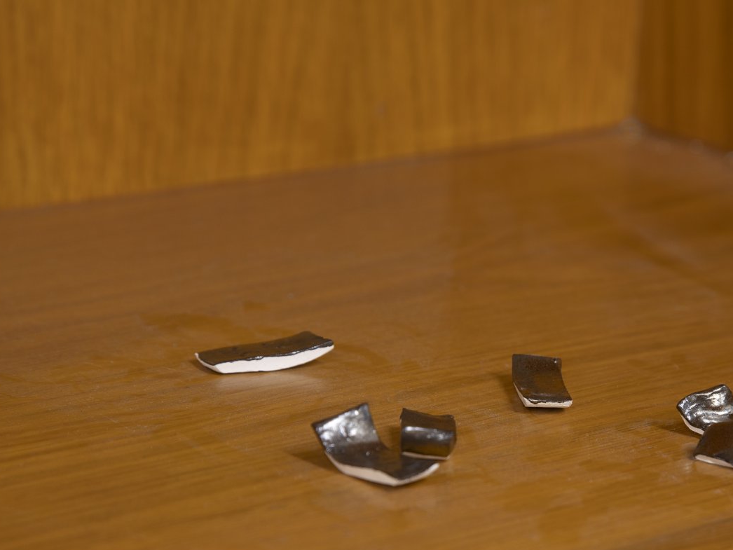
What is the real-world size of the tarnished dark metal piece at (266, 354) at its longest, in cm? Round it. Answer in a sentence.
Measured along its longest side, the tarnished dark metal piece at (266, 354) is about 6 centimetres.
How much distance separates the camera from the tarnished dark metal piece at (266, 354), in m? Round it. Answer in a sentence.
The estimated depth of the tarnished dark metal piece at (266, 354) from the camera is 0.81 metres.
